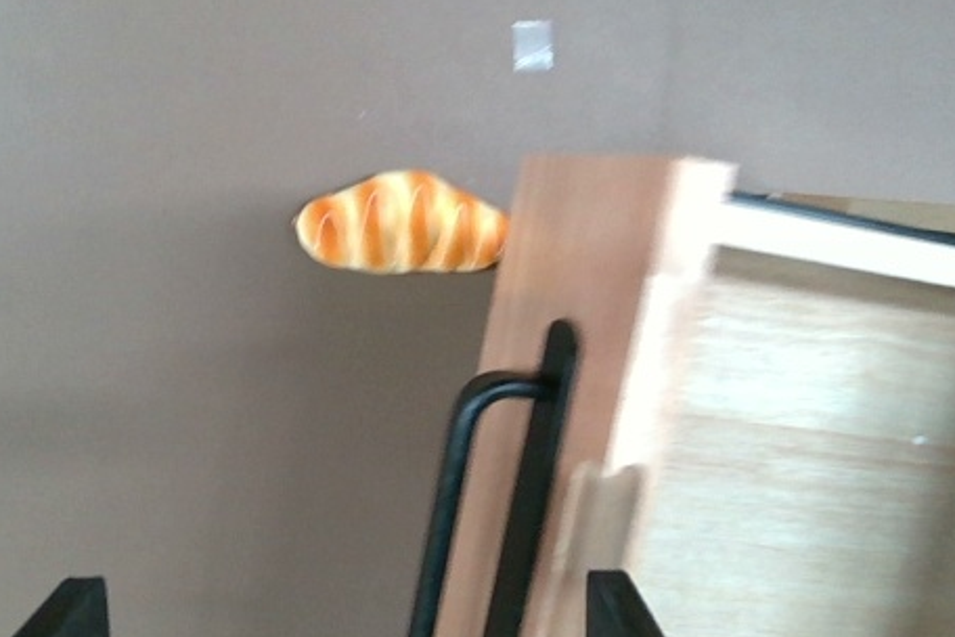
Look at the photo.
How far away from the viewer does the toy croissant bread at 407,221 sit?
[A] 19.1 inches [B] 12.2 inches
[A] 19.1 inches
